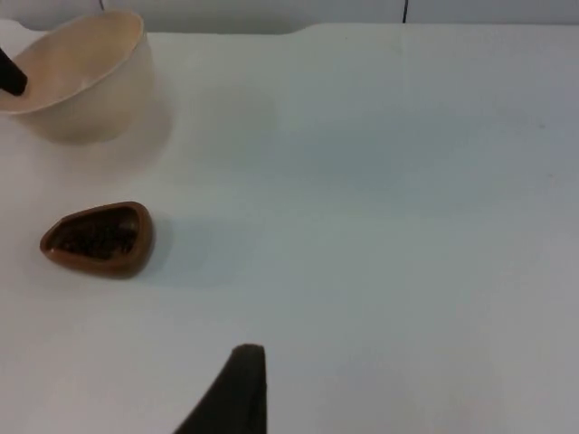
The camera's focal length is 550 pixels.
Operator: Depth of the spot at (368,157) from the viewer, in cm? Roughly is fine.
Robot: 56 cm.
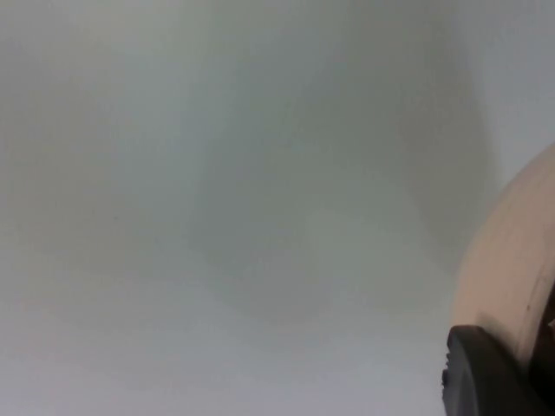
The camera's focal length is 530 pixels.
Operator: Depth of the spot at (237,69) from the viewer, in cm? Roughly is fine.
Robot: 23 cm.
